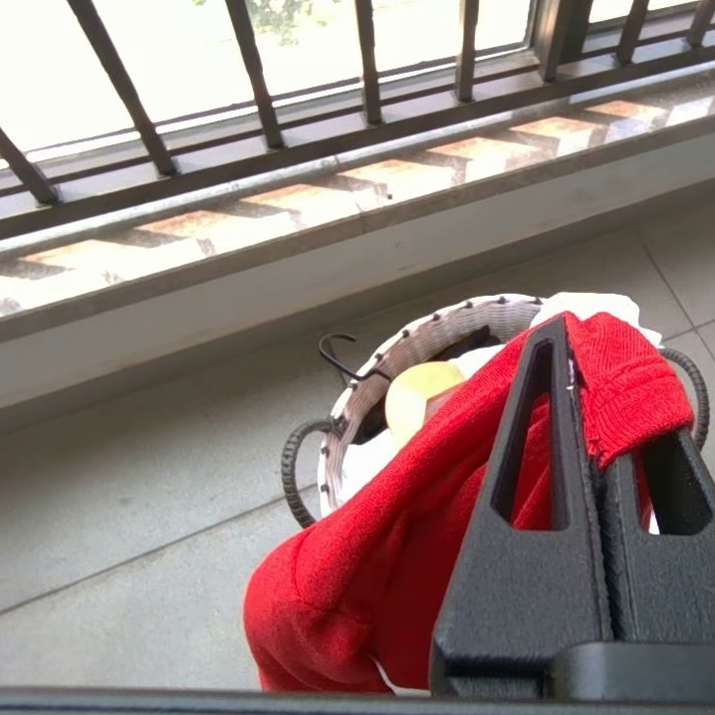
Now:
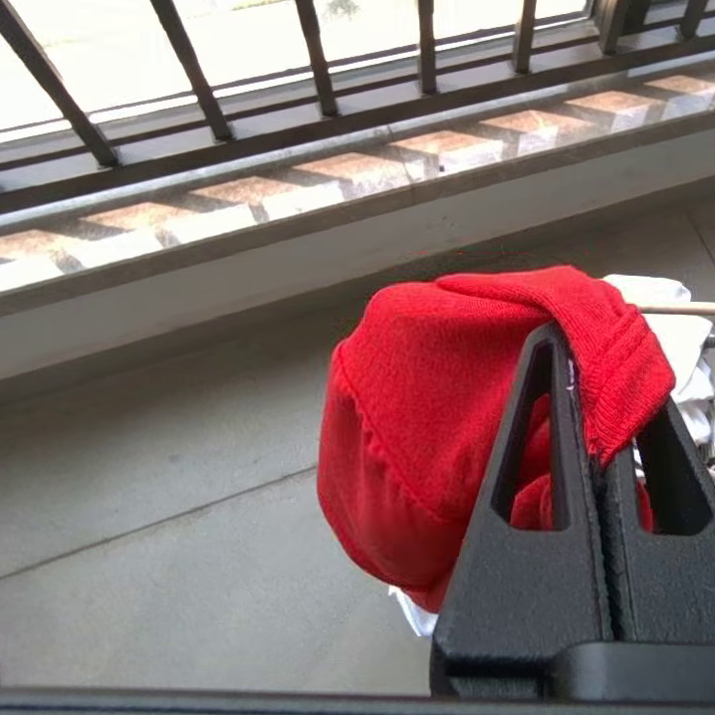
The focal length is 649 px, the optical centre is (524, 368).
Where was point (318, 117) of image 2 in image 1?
[263, 149]
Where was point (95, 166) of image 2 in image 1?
[33, 205]
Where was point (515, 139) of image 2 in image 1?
[462, 166]
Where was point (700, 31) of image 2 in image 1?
[635, 58]
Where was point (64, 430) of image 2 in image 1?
[6, 478]
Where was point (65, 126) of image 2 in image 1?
[1, 166]
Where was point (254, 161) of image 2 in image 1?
[200, 195]
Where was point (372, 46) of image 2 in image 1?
[316, 80]
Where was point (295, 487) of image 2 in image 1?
[254, 523]
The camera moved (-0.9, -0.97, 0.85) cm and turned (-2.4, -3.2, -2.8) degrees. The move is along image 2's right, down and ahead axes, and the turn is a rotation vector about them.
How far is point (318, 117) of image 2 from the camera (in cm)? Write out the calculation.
In image 1: (263, 149)
Lens distortion: small
With the camera's turn undone = (263, 149) rotated by (2.4, 3.2, 2.8) degrees = (312, 111)
Shift in x = 312 − 318 = -6 px, too small to triangulate
Estimated depth ≈ 81.0 cm
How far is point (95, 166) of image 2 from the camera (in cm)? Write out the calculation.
In image 1: (33, 205)
Lens distortion: small
With the camera's turn undone = (33, 205) rotated by (2.4, 3.2, 2.8) degrees = (91, 160)
Shift in y = 160 − 166 = -6 px, too small to triangulate
Estimated depth ≈ 75.9 cm
